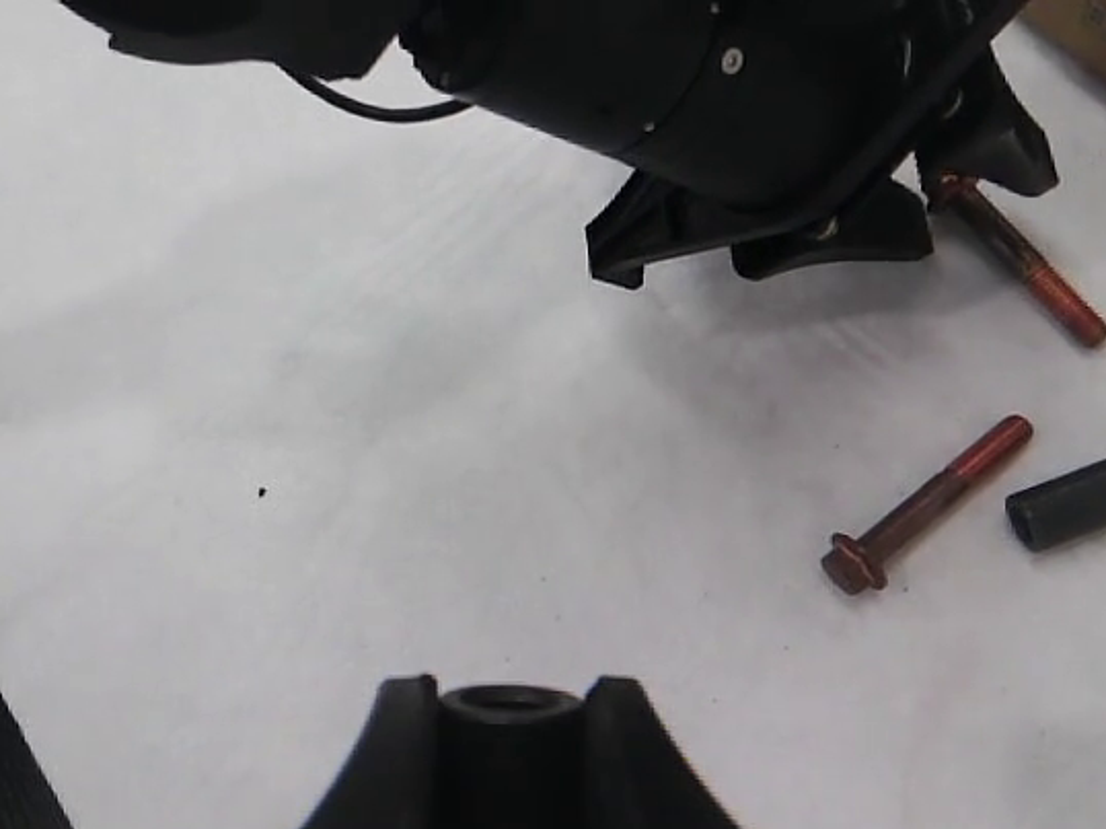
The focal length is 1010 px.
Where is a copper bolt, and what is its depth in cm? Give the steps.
Pixel: (856, 560)
Edges: (833, 579), (1013, 456)
Apparent size = √((1013 − 833)² + (579 − 456)²) = 218 px
Actual size ≈ 6.8 cm
Distance from the camera = focal length × actual size ÷ apparent size = 1010 × 6.8 ÷ 218 = 31.5 cm
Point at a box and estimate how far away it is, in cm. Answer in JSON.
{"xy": [1102, 31], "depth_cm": 32.1}
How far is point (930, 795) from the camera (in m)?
0.28
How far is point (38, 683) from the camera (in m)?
0.38
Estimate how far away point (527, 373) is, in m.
0.36
